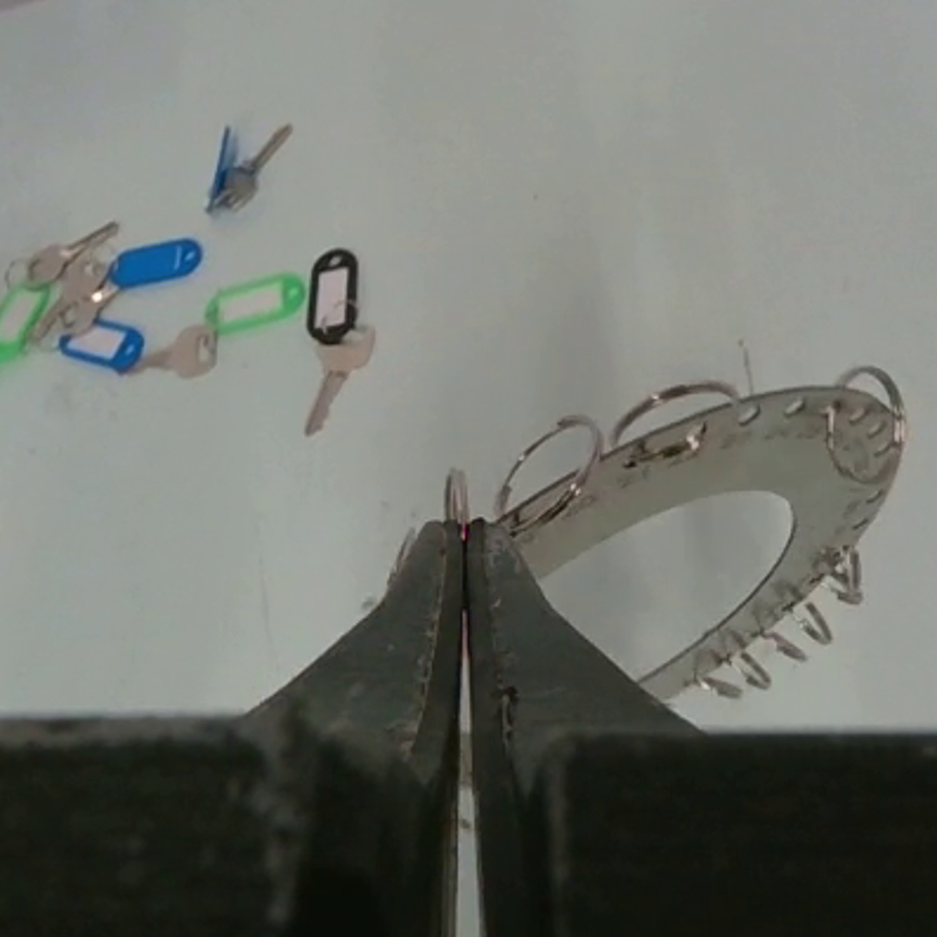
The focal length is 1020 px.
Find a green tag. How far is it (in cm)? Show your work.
Pixel: (258, 303)
Edges: (207, 317), (305, 289)
Size in the image = sqrt((305 - 207)**2 + (317 - 289)**2) = 102 px
Actual size ~ 4.8 cm
Depth = focal length * actual size / size in the image = 1020 * 4.8 / 102 = 48.0 cm
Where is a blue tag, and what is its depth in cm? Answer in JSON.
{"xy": [152, 263], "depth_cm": 48.6}
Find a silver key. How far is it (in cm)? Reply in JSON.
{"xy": [348, 352], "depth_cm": 43.8}
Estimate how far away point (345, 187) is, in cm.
47.7
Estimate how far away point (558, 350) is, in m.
0.41
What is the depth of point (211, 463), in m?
0.44
